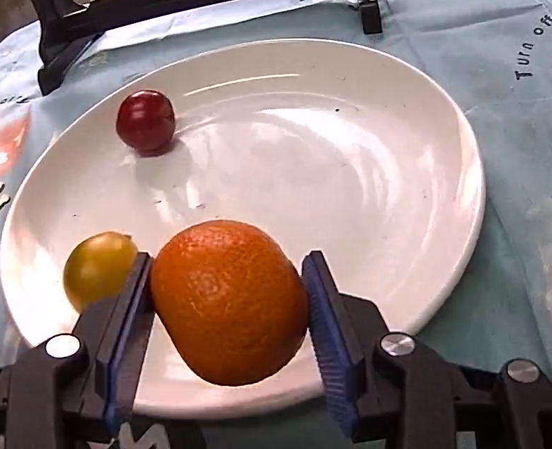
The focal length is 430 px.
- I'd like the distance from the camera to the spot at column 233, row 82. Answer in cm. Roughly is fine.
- 29 cm
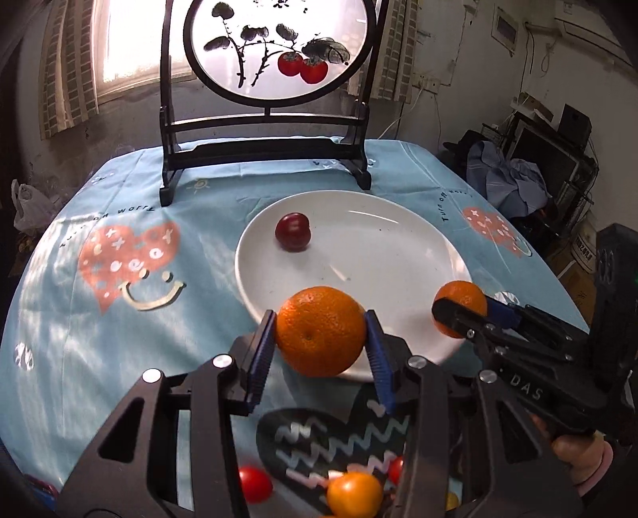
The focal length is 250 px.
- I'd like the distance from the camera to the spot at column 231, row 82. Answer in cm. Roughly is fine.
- 31 cm
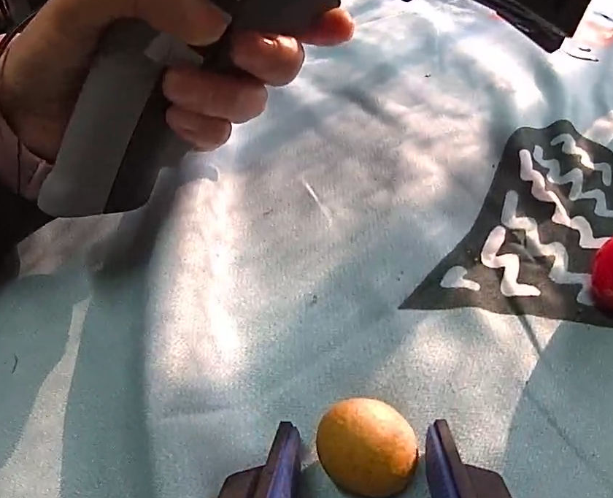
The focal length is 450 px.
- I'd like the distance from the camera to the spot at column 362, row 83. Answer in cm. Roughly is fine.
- 27 cm
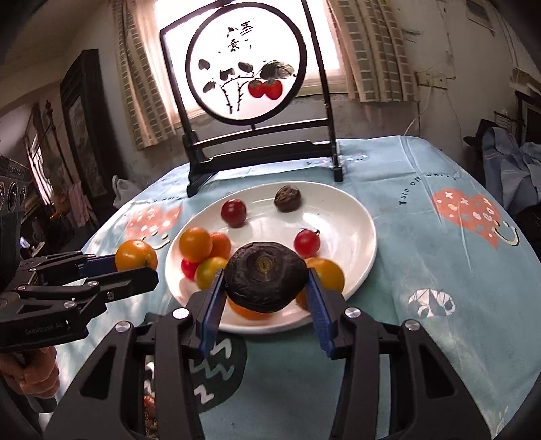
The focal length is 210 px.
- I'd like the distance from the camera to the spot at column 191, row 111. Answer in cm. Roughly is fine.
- 105 cm
